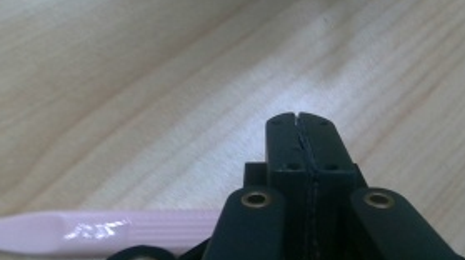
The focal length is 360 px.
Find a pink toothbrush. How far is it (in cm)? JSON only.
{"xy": [77, 230], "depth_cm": 10.6}
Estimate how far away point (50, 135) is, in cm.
11.6
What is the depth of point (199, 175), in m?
0.116
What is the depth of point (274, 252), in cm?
6.1
